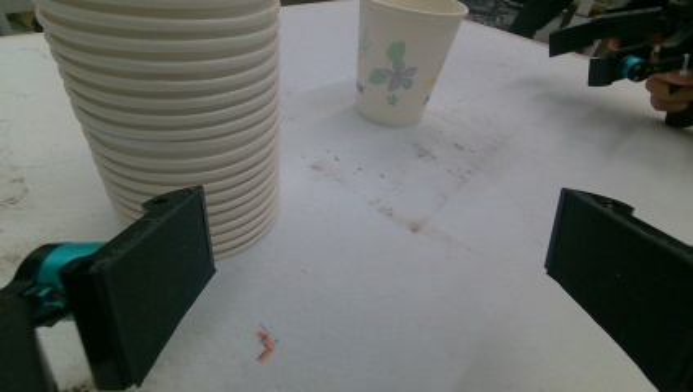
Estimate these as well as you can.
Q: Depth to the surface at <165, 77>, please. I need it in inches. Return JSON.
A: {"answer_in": 4.0}
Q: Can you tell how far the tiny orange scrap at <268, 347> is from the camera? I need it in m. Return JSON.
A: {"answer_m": 0.125}
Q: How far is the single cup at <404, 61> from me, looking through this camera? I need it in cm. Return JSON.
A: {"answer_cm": 23.1}
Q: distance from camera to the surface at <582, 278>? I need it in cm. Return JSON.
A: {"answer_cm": 8.8}
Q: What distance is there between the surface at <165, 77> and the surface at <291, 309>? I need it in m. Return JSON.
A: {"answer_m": 0.091}
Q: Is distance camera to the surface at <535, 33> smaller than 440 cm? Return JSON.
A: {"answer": true}
